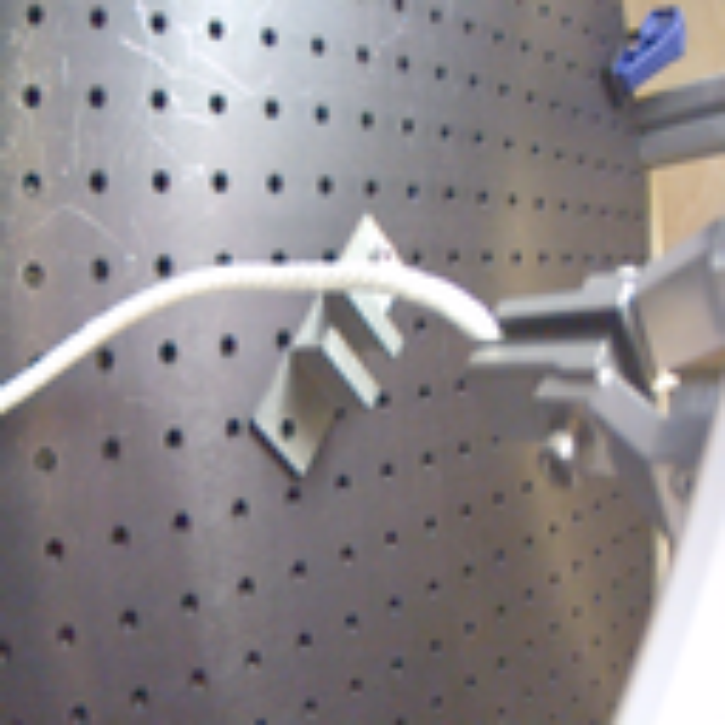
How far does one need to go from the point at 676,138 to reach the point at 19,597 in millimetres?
468

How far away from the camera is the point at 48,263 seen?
19.1 cm

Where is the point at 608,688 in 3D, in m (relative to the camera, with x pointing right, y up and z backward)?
(0.182, -0.182, -0.400)

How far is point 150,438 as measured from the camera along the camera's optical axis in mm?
214

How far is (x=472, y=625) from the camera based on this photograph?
0.31 metres

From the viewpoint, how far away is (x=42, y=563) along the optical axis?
7.42 inches

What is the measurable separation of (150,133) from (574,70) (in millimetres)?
291

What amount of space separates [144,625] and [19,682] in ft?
0.17

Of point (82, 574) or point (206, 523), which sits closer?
point (82, 574)

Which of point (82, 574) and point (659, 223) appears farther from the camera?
point (659, 223)

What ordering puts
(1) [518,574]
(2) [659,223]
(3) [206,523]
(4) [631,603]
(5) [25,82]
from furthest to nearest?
(2) [659,223]
(4) [631,603]
(1) [518,574]
(3) [206,523]
(5) [25,82]

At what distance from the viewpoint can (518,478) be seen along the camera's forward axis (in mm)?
333

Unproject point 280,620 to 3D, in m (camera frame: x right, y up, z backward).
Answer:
(-0.037, -0.082, -0.245)

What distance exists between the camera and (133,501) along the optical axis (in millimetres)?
210

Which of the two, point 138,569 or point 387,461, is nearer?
point 138,569

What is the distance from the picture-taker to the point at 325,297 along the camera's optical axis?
255 mm

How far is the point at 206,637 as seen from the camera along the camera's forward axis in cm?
22.5

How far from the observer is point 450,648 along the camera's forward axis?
11.91 inches

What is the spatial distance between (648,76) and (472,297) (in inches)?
8.72

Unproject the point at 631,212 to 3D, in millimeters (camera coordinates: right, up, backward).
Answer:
(199, 88, -415)

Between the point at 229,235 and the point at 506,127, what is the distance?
18.0 cm

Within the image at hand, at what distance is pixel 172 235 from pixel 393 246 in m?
0.11

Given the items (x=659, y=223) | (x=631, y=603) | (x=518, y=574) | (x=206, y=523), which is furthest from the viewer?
(x=659, y=223)
